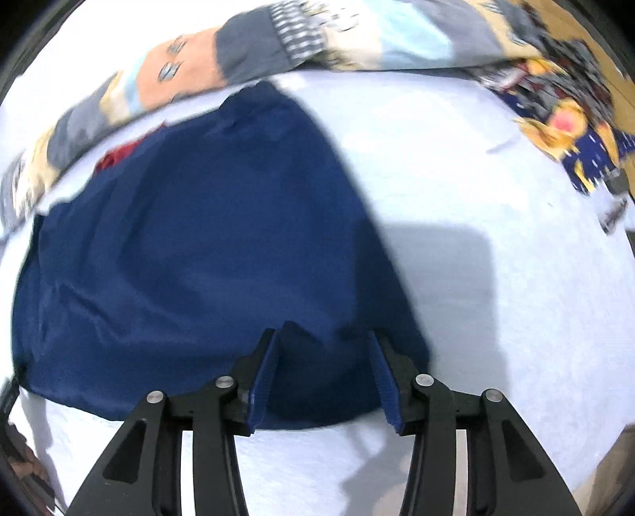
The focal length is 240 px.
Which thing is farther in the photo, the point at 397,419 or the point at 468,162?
the point at 468,162

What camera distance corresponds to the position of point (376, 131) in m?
0.219

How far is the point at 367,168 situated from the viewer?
0.197 m

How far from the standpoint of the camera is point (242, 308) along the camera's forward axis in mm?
135

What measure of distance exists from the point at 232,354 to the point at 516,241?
0.236 meters

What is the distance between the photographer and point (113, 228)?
0.154 metres

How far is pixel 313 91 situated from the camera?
10.49 inches

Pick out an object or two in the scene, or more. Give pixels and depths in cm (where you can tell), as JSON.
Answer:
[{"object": "bed", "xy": [238, 60]}, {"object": "garment", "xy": [199, 238], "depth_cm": 15.3}]

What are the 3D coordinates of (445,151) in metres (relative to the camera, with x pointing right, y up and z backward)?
(0.128, 0.125, -0.206)

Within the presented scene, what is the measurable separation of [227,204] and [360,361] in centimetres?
13.6

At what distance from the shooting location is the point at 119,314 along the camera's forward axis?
0.430ft

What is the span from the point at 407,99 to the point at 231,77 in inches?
10.85

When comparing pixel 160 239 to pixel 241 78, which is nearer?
pixel 160 239

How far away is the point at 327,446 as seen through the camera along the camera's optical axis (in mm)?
114

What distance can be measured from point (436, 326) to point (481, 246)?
3.08 inches

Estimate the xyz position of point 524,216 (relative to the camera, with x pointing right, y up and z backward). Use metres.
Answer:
(0.201, 0.056, -0.174)

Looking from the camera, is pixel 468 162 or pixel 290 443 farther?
pixel 468 162

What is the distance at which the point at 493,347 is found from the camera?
13.4 centimetres
